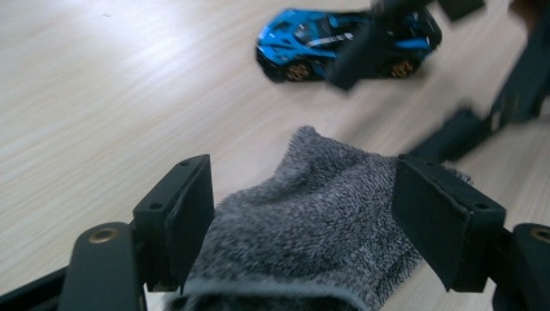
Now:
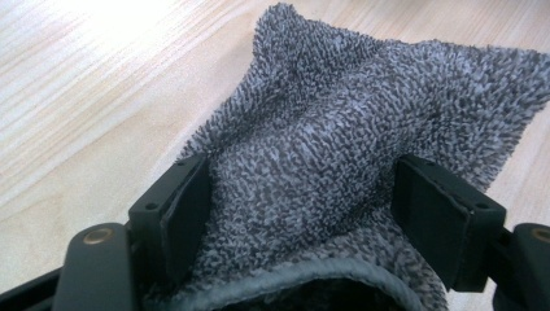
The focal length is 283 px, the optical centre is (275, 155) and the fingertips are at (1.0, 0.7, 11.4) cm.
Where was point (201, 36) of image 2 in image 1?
[249, 131]
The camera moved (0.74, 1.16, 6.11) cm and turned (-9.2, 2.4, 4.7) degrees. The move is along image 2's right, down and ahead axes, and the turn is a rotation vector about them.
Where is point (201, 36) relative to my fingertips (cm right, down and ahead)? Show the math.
In image 1: (249, 131)
Lens distortion: small
Corrected for the turn = (249, 131) rotated by (9.2, -2.4, -4.7) degrees = (232, 87)
Parallax in y = 87 − 36 = 51 px
Pixels from centre = 87 − 155 = -68 px
Depth = (focal length × move down − pixels from centre × move ahead) / parallax = (283 × 1.16 − (-68) × 6.11) / 51 = (328.28 − (-415.48)) / 51 = 743.76 / 51 = 14.6 cm
Right of the camera = (x − centre x) × depth / focal length = (201 − 275) × 14.6 / 283 = -3.8 cm
Down from the camera = (y − centre y) × depth / focal length = (36 − 155) × 14.6 / 283 = -6.1 cm
From the fingertips = (right, down, depth) − fingertips = (-3.8, -6.1, 14.6) − (1.0, 0.7, 11.4) = (-4.8, -6.8, 3.2) cm
Between the fingers? no
